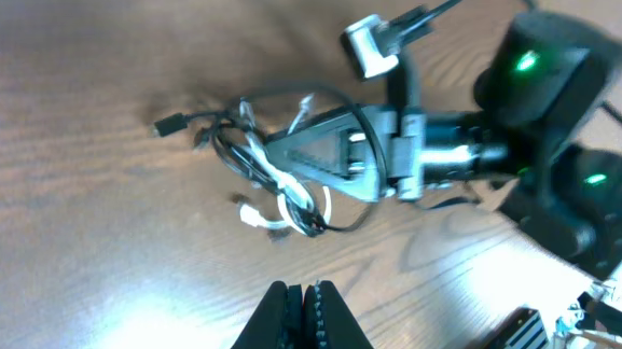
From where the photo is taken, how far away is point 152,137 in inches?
13.32

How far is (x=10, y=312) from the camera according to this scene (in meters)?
0.27

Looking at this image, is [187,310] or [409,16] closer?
[409,16]

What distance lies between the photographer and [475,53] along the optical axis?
2.013 ft

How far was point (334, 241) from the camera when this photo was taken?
1.390 feet

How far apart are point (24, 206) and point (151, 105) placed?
0.453 ft

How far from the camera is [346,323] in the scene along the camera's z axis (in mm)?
70

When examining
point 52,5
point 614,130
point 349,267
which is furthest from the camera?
point 614,130

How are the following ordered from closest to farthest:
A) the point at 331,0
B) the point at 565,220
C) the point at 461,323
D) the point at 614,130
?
the point at 565,220
the point at 331,0
the point at 461,323
the point at 614,130

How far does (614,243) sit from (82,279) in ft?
1.30

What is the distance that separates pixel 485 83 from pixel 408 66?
5.4 cm

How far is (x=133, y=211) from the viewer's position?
0.32 m

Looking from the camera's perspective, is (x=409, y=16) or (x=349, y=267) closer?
(x=409, y=16)

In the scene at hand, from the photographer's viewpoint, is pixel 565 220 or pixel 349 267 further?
pixel 349 267

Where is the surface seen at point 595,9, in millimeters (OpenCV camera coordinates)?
(550, -320, 685)

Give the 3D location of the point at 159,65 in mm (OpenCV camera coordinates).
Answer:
(-154, -111, 351)

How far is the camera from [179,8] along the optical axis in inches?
14.53

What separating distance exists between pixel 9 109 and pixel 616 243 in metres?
0.46

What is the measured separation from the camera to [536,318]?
0.57 meters

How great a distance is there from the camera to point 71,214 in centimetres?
29.8

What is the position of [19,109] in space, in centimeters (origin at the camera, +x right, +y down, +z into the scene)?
(-24.7, -5.5, 29.0)

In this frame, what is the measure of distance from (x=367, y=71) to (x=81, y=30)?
27.0 centimetres

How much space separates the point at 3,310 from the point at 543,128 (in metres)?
0.42
